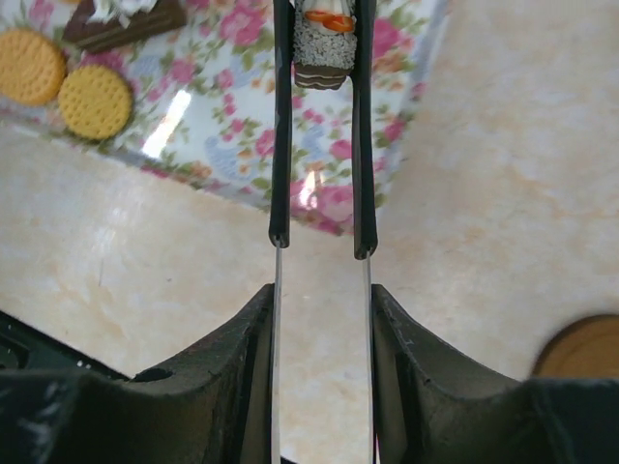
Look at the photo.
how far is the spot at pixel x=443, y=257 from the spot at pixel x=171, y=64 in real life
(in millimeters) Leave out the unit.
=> 229
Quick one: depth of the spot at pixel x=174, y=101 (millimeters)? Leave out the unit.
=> 291
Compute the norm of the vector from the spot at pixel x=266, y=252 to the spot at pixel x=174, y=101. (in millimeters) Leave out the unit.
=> 120
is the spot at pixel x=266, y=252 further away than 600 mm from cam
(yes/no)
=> no
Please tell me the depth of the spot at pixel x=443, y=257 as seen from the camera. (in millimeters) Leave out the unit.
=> 289
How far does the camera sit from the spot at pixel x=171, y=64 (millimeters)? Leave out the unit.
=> 289
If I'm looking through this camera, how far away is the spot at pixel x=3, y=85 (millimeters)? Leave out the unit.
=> 288
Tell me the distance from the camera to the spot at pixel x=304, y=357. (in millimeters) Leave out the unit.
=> 300
